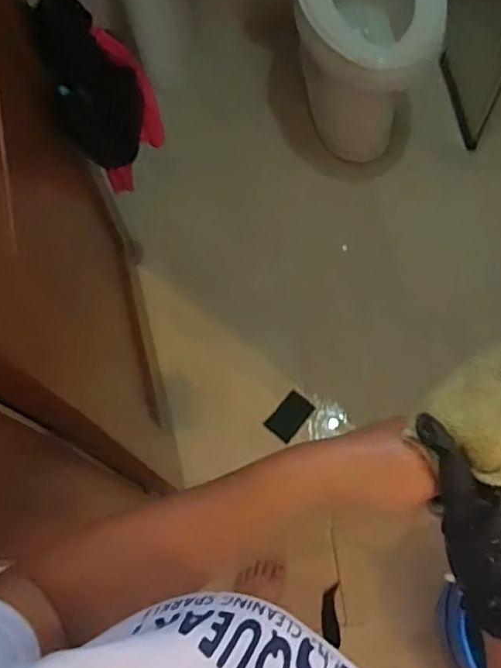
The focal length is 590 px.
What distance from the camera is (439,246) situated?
5.243 feet

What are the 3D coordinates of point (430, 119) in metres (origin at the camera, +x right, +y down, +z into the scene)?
(0.488, -0.578, 1.546)

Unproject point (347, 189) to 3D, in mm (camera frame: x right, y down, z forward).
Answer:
(274, -406, 1624)

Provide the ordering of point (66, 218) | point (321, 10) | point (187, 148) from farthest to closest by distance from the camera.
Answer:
point (187, 148) > point (321, 10) > point (66, 218)

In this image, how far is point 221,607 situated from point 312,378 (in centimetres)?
136.9

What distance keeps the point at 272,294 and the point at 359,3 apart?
74.3cm

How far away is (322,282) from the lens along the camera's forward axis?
1.641 m

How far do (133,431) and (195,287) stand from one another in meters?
0.650

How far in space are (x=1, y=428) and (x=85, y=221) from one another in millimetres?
614

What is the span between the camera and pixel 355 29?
54.27 inches

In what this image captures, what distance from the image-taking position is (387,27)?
4.497 feet

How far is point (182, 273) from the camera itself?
155.0cm

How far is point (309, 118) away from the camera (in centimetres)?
158.9

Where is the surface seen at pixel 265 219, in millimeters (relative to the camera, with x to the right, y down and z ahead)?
(46, -317, 1616)

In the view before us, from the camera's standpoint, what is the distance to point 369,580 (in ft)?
3.868

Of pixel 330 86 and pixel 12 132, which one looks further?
pixel 330 86

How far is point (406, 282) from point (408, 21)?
0.652 metres

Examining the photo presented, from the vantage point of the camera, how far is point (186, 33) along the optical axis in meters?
1.494

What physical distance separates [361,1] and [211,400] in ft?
3.379

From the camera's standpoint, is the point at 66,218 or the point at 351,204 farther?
the point at 351,204

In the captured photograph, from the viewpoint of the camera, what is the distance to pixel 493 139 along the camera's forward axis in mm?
1543

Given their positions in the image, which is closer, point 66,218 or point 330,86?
point 66,218

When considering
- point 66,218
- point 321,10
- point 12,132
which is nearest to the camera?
point 12,132
